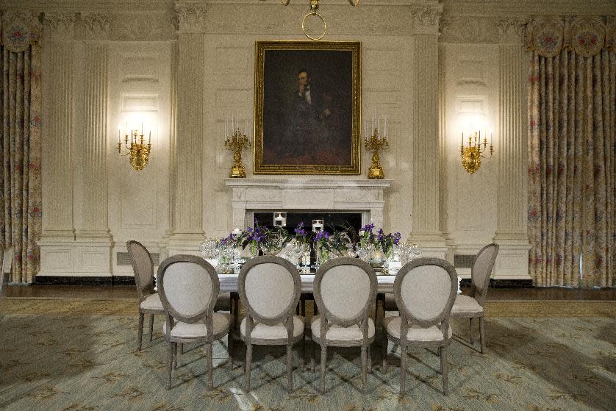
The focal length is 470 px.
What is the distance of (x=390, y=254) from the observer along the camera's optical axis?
4.03 metres

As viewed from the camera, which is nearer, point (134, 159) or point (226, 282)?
point (226, 282)

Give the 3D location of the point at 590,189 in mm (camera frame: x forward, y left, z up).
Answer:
(6895, -4178, 239)

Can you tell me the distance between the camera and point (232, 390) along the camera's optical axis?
3084 millimetres

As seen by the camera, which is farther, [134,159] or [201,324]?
[134,159]

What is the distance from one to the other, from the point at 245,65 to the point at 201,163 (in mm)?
1568

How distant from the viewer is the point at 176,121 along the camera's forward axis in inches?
271

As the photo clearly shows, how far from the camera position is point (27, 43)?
6824mm

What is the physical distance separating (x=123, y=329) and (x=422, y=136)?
4.72 meters

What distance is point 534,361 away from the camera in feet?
12.1

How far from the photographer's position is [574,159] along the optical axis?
6922 millimetres

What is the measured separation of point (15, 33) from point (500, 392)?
7688 mm

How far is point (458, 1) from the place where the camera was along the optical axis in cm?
691

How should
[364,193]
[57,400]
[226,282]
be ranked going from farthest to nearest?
[364,193] → [226,282] → [57,400]

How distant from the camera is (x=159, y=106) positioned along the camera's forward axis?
696 centimetres

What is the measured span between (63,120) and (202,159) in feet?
7.05

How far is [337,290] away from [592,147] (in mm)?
5729

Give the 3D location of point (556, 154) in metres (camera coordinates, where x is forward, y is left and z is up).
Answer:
(6.91, -3.67, 0.75)

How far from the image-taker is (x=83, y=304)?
17.9 feet

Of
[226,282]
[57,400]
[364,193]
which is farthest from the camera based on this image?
[364,193]

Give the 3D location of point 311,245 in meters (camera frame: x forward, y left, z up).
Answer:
(4.16, -0.03, -0.35)

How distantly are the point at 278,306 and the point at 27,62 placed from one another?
6.13 metres

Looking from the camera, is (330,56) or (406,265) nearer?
(406,265)
